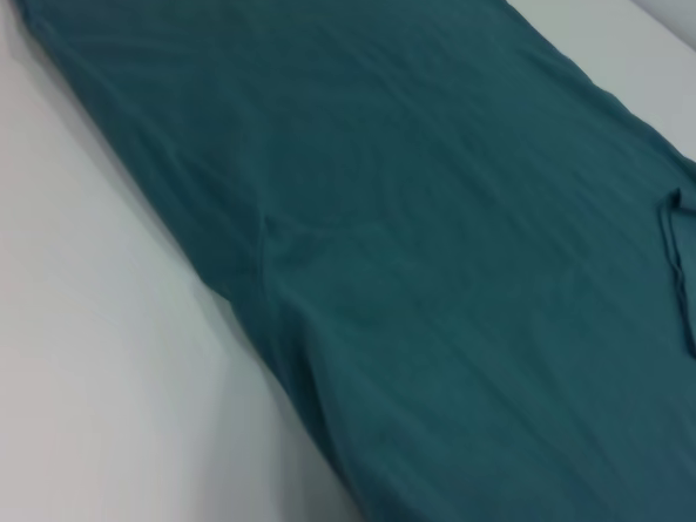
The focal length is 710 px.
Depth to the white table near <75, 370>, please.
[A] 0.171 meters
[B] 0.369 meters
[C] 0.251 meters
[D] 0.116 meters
[C]
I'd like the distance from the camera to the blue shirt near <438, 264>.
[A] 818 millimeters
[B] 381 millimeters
[B]
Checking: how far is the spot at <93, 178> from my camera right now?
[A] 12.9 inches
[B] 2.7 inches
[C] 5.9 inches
[A]
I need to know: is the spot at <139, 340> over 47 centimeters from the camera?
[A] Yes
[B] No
[B]
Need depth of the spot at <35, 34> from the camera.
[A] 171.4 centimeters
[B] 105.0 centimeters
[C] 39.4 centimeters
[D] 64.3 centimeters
[C]
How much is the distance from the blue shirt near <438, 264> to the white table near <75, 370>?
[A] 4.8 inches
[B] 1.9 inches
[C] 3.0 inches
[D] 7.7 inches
[D]
